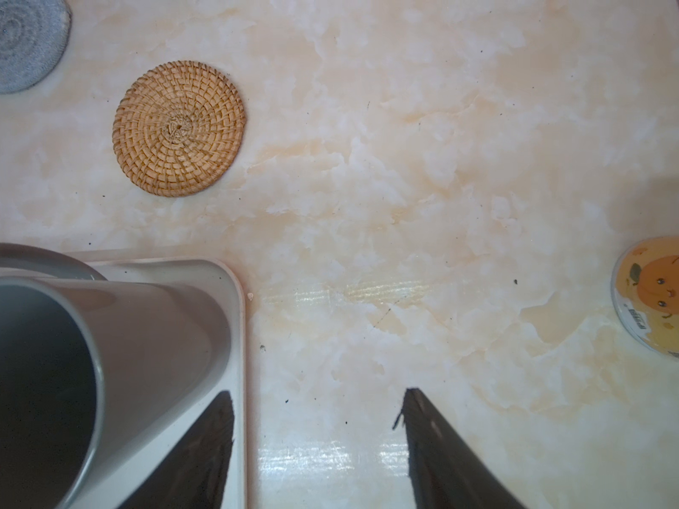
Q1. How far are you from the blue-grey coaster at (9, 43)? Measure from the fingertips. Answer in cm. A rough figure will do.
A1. 37 cm

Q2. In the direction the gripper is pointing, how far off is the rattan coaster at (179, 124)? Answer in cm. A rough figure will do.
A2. 18 cm

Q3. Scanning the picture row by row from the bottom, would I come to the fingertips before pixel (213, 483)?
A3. no

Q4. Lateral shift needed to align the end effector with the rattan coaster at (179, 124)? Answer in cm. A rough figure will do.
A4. left: 11 cm

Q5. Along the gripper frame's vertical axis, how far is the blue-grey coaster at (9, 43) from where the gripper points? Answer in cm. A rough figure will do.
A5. up: 12 cm

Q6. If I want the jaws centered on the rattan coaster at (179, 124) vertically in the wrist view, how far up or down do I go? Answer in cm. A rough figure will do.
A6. up: 6 cm

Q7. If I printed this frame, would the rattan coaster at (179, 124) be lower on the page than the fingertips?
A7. no

